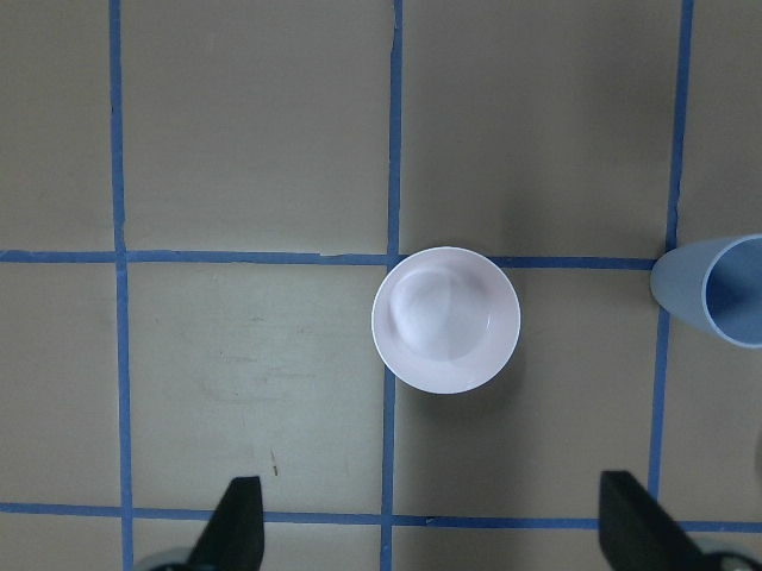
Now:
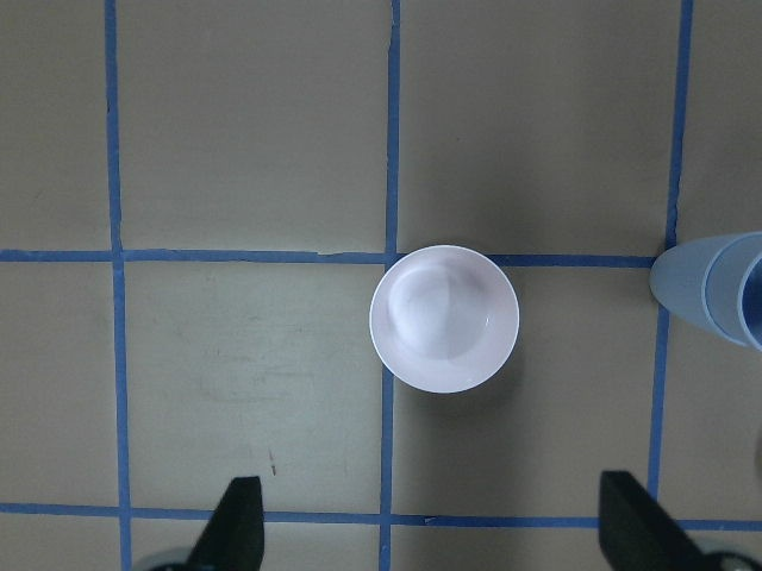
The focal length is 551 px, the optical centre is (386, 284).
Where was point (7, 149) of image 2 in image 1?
[11, 150]
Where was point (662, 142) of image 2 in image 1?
[663, 145]
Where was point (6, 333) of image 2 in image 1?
[9, 333]
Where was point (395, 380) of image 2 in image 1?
[397, 381]
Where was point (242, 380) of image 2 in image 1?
[244, 380]
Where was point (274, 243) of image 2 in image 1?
[276, 244]
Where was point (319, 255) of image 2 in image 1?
[321, 256]
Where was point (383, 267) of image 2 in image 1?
[385, 268]
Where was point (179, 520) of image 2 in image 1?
[180, 520]
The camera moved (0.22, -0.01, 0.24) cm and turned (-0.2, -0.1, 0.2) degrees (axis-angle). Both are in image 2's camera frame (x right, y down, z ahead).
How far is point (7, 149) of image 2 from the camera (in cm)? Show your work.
Match in image 1: (11, 150)
Lens distortion: small
With the camera's turn undone = (11, 150) rotated by (0.2, 0.1, -0.2) degrees = (12, 149)
Shift in x = 12 - 7 = 5 px, too small to triangulate
Estimated depth ~ 47.9 cm
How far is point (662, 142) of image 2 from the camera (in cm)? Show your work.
Match in image 1: (663, 145)
Lens distortion: small
With the camera's turn undone = (663, 145) rotated by (0.2, 0.1, -0.2) degrees = (664, 142)
Shift in x = 664 - 662 = 2 px, too small to triangulate
Estimated depth ~ 46.7 cm
